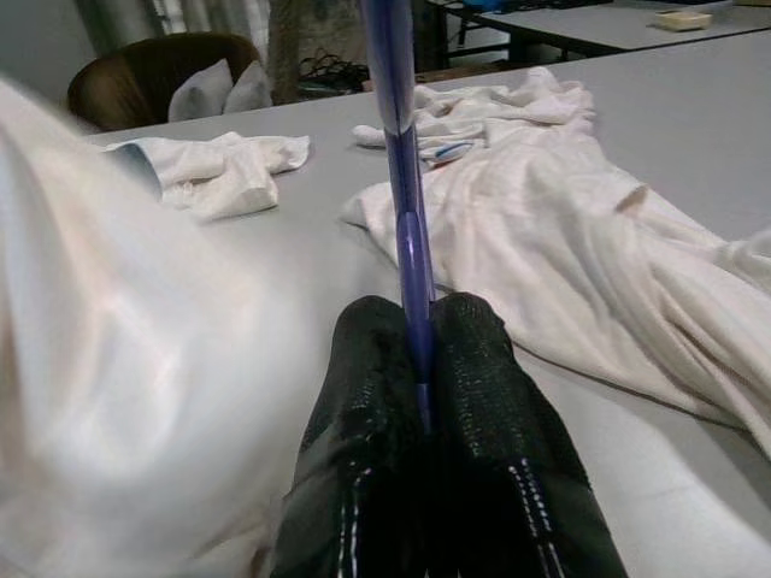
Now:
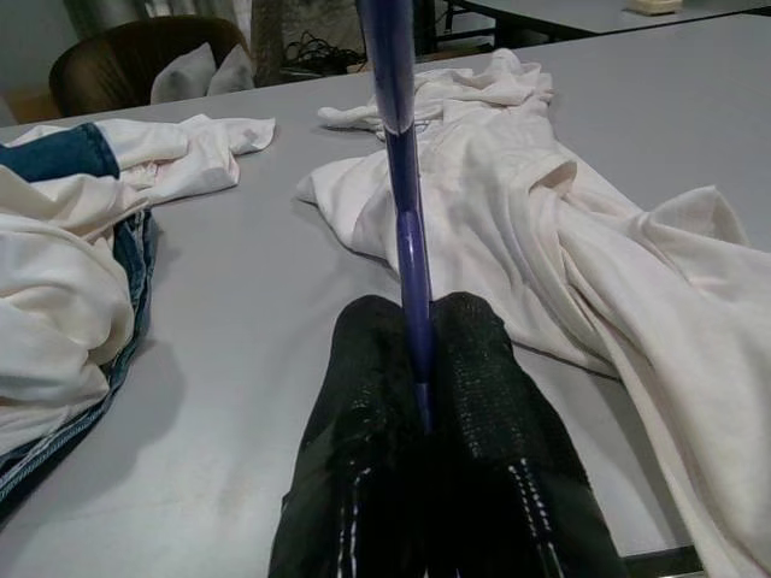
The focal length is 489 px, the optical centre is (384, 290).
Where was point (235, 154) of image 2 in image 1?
[272, 173]
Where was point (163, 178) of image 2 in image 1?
[200, 198]
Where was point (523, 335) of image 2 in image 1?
[618, 375]
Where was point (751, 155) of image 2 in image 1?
out of view
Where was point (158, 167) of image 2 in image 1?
[194, 187]
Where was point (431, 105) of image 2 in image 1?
[471, 123]
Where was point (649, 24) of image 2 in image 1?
[679, 40]
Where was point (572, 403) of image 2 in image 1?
[687, 455]
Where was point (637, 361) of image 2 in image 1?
[765, 411]
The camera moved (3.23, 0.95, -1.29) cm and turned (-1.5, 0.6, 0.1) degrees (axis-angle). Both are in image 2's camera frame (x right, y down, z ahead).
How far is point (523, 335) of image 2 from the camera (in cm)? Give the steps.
Same point in image 1: (618, 375)
Lens distortion: small
Corrected for the turn = (618, 375) rotated by (1.5, -0.6, -0.1) degrees = (611, 361)
Disparity in x = 611 - 523 = 88 px
Pixels from centre = 611 - 384 = 227 px
Depth = (focal length × move right - pixels from centre × move ahead) / disparity = (489 × 3.23 - 227 × (-1.29)) / 88 = (1579.47 - (-292.83)) / 88 = 1872.3 / 88 = 21.3 cm
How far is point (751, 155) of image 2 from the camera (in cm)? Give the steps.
Same point in image 1: out of view, so can't triangulate
Depth ≈ 33.3 cm
